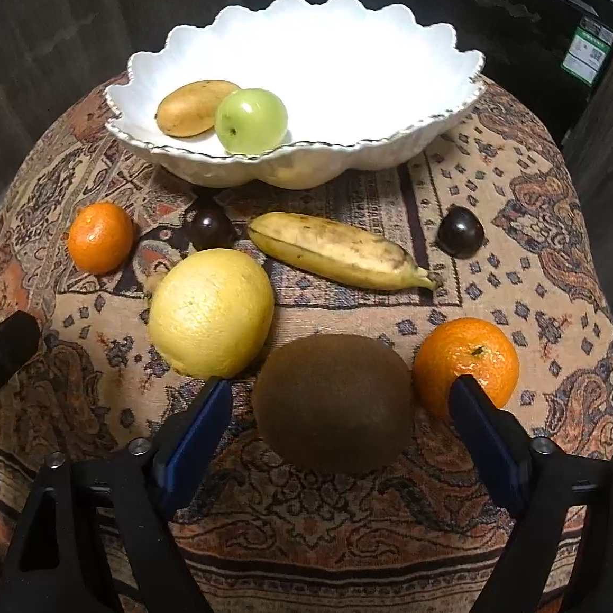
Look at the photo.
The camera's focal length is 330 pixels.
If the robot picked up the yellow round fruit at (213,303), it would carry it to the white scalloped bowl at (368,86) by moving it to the right in the frame.
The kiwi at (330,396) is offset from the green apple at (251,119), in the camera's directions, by 5 centimetres to the right, 14 centimetres down and 7 centimetres back.
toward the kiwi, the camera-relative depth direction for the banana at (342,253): closer
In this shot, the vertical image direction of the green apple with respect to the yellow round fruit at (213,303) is up.
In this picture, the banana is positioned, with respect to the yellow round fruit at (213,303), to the right.
